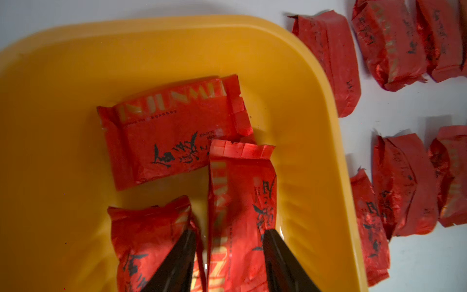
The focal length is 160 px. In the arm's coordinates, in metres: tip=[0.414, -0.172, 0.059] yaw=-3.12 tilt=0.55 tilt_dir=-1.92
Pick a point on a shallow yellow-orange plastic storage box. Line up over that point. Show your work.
Shallow yellow-orange plastic storage box: pixel (75, 68)
Spot straight below the gripper: (226, 225)
Gap right in the image ≈ -0.076 m
Gap up in the image ≈ 0.083 m
Image right, in the arm's axes = (cos(yaw), sin(yaw)) = (cos(-3.12), sin(-3.12)) = (-1.000, -0.022)
Image up, in the arm's axes = (-sin(yaw), cos(yaw)) = (0.022, -1.000)
Move = gap right * image right + gap up * image up = -0.076 * (-1.000, -0.022) + 0.083 * (0.022, -1.000) = (0.078, -0.081) m
Goal = tip + move = (0.414, -0.172) + (0.078, -0.081) = (0.492, -0.253) m
Distance to move = sqrt(0.078^2 + (-0.081)^2) = 0.112 m
Lined up before moving (within 0.02 m)? 0.112 >= 0.02, so no
